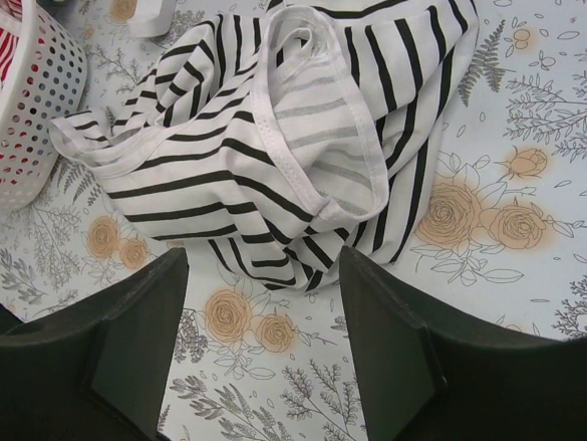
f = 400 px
Depth-wise, along the approach, the striped cloth at pixel (278, 138) lies in front of the fingers by 8.0cm.
Compared with the fingertips, the striped cloth at pixel (278, 138) sits off to the side by 0.7cm right.
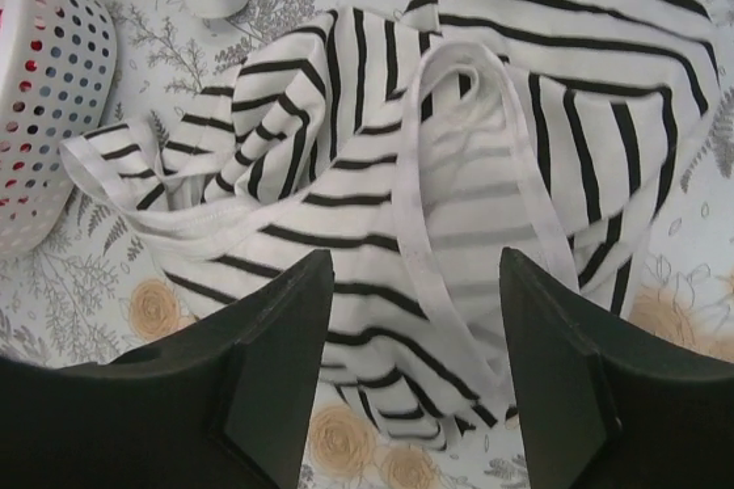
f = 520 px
Depth-wise, along the approach, the striped cloth at pixel (531, 109) lies in front of the fingers by 8.8cm.
Compared with the fingertips, the striped cloth at pixel (531, 109) sits off to the side by 4.8cm right.
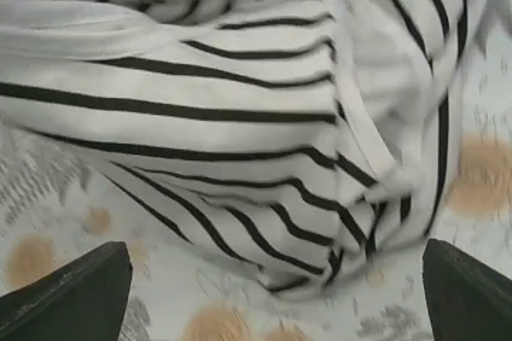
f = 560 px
Depth-wise, along the approach, the striped cloth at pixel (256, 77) lies in front of the fingers by 8.9cm.
Compared with the fingertips, the striped cloth sits off to the side by 0.8cm left.
